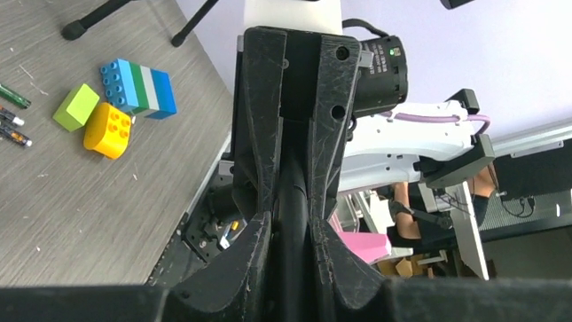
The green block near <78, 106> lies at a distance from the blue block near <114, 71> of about 8.6 centimeters.
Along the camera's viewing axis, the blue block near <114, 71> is 49.5 centimeters out.
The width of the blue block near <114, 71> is 3.8 centimeters.
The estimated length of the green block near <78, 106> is 5.3 centimeters.
